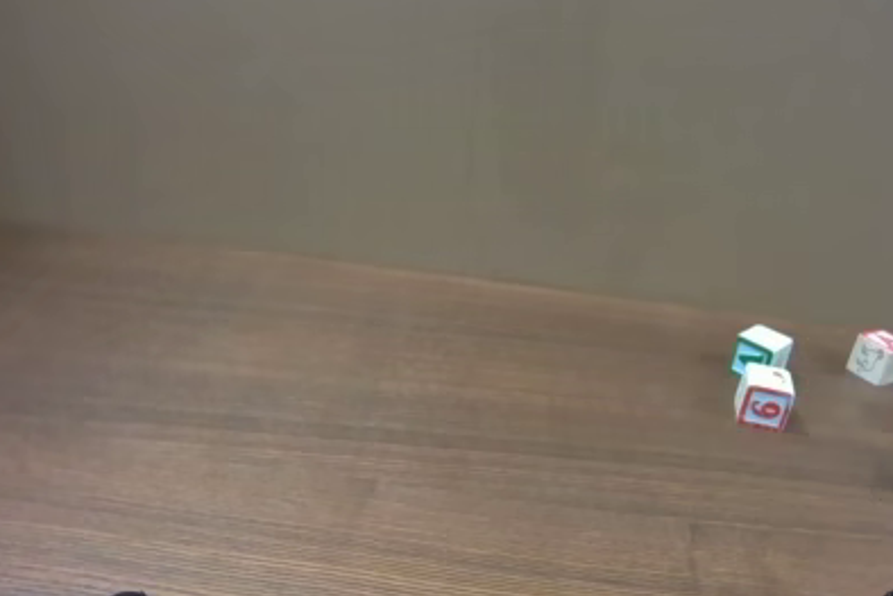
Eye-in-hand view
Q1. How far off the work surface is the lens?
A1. 0.247 meters

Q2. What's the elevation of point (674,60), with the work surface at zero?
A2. 0.188 meters

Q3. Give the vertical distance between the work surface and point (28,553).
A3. 0.000 meters

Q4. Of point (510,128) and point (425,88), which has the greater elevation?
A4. point (425,88)

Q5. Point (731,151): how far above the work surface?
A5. 0.129 meters

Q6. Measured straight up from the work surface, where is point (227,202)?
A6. 0.038 meters

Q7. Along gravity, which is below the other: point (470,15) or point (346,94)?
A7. point (346,94)

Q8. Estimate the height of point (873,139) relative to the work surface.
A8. 0.151 meters

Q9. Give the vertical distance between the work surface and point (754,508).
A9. 0.000 meters

